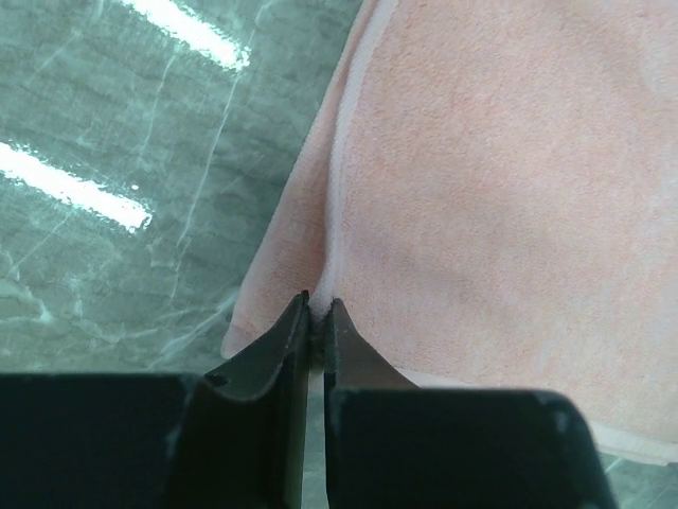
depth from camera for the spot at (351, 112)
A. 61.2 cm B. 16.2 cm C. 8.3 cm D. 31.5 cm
B.
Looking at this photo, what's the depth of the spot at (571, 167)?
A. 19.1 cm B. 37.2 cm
A.
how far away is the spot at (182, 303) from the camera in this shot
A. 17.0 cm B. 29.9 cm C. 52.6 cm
A.
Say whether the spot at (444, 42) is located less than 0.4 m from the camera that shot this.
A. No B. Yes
B.
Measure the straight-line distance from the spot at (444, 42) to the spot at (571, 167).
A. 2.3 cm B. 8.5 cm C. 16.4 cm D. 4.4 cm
B.
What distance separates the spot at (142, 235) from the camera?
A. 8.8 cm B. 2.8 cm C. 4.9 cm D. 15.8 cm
D.
